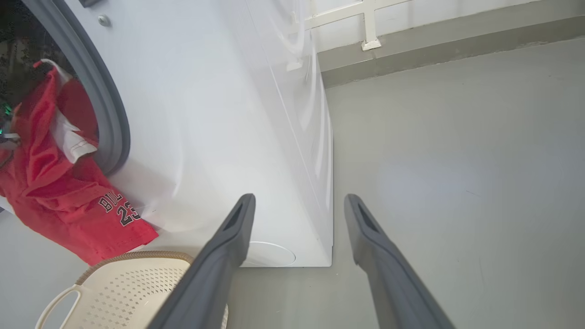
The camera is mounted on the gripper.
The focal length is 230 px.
The grey door seal at (107, 114) has a depth from the camera of 0.209 m.
The image puts the surface at (407, 42) at a depth of 0.758 m.
In this image, the depth of the surface at (218, 126) is roughly 0.183 m.
The surface at (268, 273) appears at a camera distance of 0.414 m.
The camera sees the surface at (390, 127) at a depth of 0.601 m.
By my estimate, the surface at (144, 239) is 0.310 m from the camera.
Measured in 3D, the distance from the grey door seal at (107, 114) to the surface at (323, 278) is 0.375 m.
